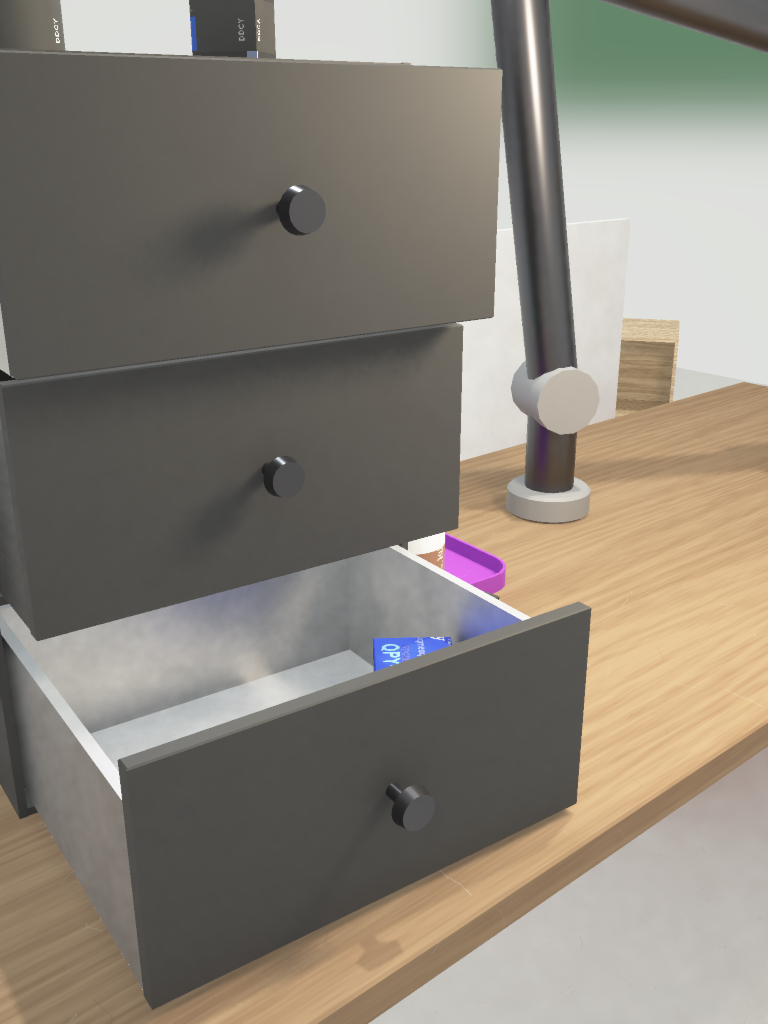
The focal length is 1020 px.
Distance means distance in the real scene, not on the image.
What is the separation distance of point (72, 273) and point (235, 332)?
0.101 metres

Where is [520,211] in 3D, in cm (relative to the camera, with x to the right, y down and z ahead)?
(15.7, -34.6, 117.5)

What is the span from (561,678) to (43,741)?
0.348m

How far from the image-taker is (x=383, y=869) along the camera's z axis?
64.6cm

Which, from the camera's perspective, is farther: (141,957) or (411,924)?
(411,924)

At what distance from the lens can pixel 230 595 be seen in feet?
2.847

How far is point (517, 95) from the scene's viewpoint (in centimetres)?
112.0

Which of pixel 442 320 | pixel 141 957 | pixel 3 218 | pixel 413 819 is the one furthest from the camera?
pixel 442 320

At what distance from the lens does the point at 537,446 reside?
1.281 meters

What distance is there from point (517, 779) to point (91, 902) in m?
0.289

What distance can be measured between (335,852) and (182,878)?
10.1 cm

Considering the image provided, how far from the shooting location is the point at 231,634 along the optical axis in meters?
0.880

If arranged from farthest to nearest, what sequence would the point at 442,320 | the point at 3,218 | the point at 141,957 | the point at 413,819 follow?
the point at 442,320 → the point at 413,819 → the point at 141,957 → the point at 3,218

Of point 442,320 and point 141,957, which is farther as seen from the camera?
point 442,320

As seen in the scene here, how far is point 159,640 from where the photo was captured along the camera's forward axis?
841 mm

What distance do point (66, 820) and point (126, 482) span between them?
22.8 cm

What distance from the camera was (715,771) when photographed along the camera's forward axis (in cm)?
82.1

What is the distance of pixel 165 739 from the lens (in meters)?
0.821

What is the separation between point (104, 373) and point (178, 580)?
14.6 cm

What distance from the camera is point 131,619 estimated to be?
82.1 cm

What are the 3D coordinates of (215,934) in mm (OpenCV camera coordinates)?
(-96, 240, 581)

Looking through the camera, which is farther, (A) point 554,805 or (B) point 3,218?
(A) point 554,805

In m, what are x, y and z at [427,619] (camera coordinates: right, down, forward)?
(0.036, 0.088, 0.840)
